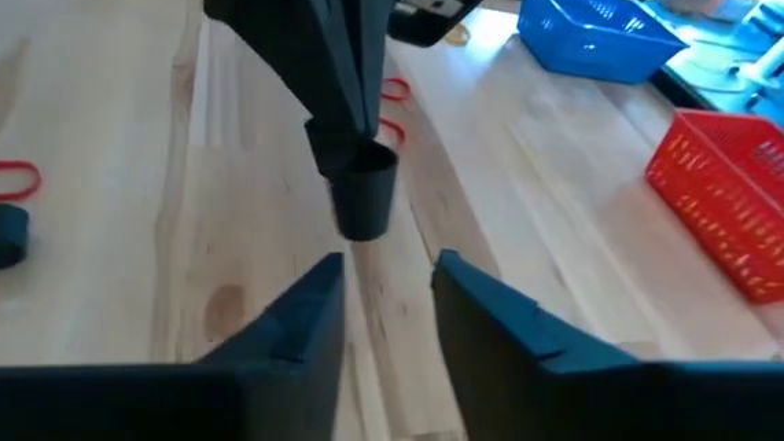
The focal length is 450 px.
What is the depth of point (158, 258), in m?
0.208
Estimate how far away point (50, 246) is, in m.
0.198
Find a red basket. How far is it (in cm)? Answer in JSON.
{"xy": [716, 171], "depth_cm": 31.0}
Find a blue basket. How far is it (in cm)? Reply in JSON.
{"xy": [593, 36], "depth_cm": 43.1}
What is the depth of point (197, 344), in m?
0.187
